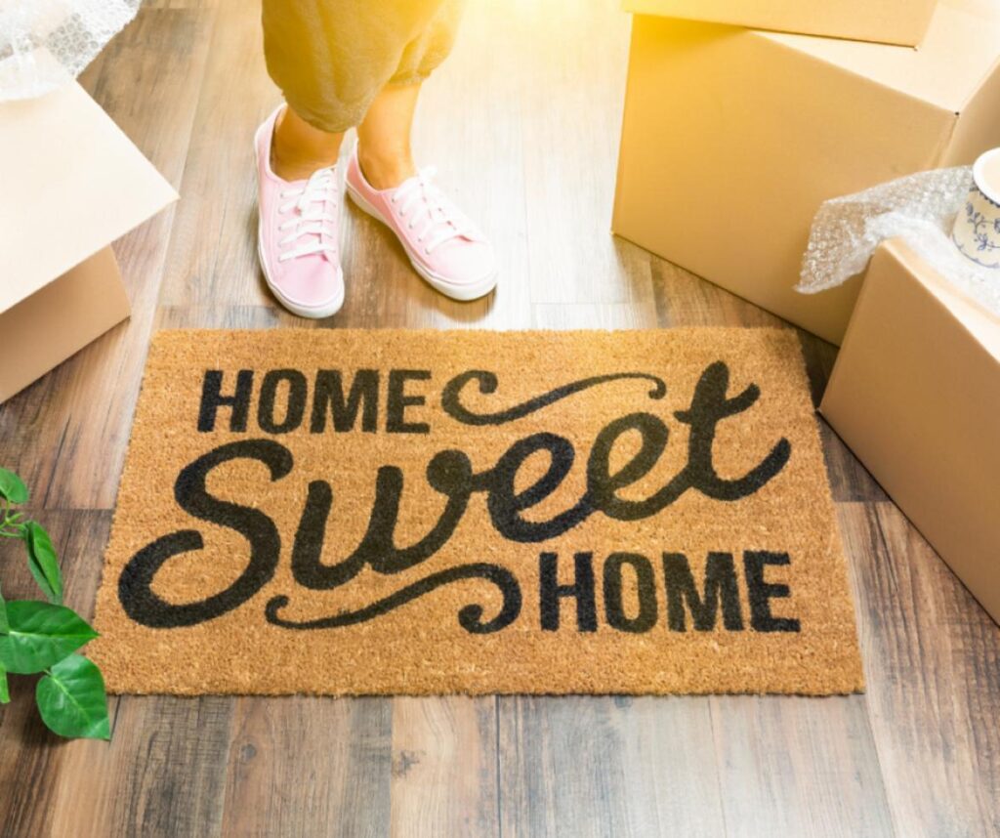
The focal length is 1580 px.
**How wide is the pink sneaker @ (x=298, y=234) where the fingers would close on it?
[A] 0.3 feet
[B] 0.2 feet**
A

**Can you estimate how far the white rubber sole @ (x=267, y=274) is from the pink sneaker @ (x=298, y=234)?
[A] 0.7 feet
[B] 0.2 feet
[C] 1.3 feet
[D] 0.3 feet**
B

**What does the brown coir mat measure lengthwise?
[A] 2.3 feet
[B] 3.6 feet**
A

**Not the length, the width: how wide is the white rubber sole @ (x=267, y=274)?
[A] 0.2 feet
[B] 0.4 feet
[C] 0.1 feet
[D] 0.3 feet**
D

